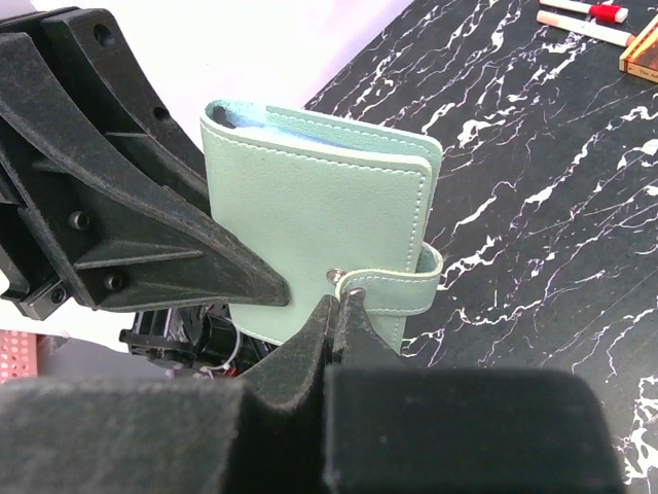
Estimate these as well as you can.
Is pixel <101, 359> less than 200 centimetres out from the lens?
yes

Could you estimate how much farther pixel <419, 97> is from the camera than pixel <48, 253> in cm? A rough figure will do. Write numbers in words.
forty-one centimetres

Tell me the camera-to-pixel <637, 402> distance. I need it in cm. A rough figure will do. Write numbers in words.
thirty-four centimetres

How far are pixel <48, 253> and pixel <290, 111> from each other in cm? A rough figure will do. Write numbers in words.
eleven centimetres

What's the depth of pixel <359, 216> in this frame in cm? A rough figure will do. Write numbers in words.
fourteen centimetres

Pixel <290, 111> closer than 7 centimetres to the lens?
no

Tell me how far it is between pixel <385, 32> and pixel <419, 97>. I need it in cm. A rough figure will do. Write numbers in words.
sixteen centimetres

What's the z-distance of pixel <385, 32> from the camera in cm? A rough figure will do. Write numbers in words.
sixty-seven centimetres

